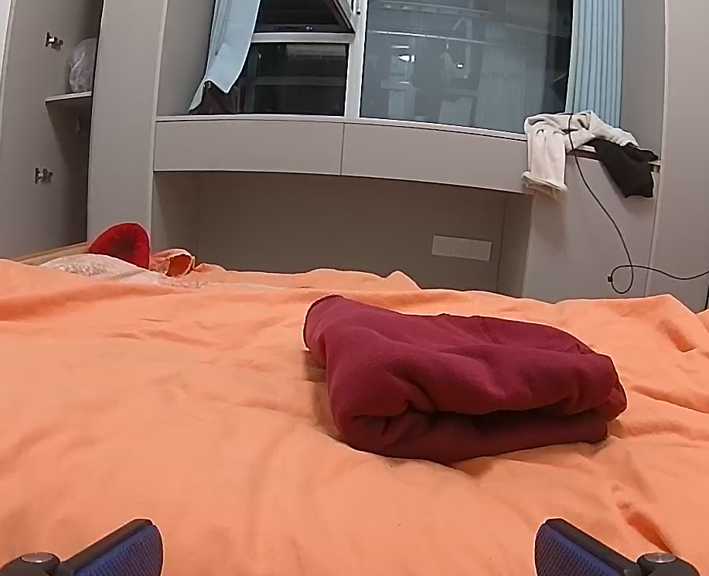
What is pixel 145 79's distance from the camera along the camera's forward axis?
2049 mm

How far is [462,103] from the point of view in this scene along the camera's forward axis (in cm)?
281.8

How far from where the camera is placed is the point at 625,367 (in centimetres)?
59.2

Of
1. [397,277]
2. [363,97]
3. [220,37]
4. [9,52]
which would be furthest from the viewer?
[363,97]

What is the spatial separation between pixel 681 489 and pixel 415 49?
2831 mm

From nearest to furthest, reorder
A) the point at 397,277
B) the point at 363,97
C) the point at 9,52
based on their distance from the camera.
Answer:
the point at 397,277 < the point at 9,52 < the point at 363,97

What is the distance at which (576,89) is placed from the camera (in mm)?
2358

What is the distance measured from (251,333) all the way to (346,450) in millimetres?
333

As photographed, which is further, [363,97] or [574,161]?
[363,97]

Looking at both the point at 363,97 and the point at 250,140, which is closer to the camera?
the point at 250,140

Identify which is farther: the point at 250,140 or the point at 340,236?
the point at 340,236

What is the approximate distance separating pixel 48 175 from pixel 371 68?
5.285 feet

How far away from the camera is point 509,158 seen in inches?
79.18

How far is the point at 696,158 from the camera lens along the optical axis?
1.915m

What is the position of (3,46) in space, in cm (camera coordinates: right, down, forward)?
(-133.0, -99.4, 180.2)

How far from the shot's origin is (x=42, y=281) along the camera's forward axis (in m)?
0.752

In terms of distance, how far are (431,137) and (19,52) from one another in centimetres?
164.7

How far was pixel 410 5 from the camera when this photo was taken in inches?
107.93

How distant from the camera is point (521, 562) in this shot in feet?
0.737

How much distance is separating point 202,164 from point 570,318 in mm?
1664

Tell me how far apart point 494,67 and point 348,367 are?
2.809 metres

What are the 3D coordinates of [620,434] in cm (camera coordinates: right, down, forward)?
(21.6, 11.2, 42.3)

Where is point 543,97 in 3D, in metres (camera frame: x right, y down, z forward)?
(0.970, -1.018, 2.801)
